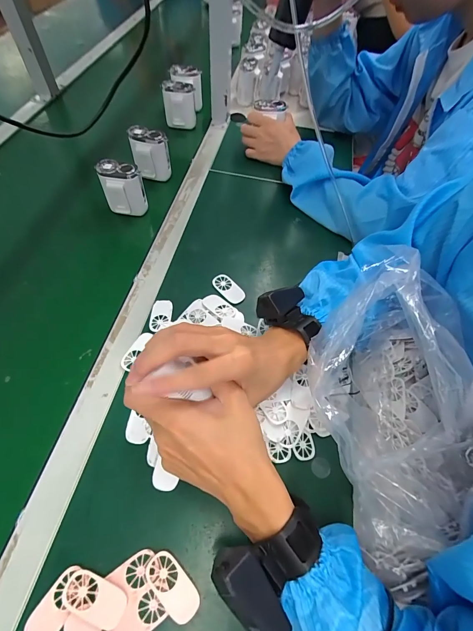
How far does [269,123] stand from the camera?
0.630 m

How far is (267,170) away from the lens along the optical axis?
656 mm

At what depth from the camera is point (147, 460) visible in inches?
13.63

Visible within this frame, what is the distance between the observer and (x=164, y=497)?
32.9cm

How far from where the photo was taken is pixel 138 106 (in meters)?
0.817

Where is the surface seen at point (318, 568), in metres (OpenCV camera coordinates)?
(0.063, 0.195, 0.240)

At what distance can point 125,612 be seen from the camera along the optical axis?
0.278 metres

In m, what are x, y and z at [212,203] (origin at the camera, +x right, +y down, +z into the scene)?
(-0.045, -0.216, 0.598)

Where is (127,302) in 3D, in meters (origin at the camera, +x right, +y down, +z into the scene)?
(-0.160, -0.019, 0.456)

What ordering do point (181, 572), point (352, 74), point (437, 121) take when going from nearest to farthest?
point (181, 572)
point (437, 121)
point (352, 74)

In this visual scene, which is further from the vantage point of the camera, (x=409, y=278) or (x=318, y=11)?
(x=318, y=11)

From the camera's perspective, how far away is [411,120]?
647 millimetres

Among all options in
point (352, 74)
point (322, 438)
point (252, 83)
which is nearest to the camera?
point (322, 438)

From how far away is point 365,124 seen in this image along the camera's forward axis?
2.319 feet

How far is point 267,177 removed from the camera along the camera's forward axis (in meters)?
0.648

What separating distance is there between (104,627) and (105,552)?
5.3 centimetres

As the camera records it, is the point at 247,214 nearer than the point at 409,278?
No

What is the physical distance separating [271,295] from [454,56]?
0.537 metres

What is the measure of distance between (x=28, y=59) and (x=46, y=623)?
1.049 meters

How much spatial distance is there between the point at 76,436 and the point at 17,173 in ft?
1.941

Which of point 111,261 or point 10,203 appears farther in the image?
point 10,203

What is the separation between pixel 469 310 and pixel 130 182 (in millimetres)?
499

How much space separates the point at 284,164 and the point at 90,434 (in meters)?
0.578
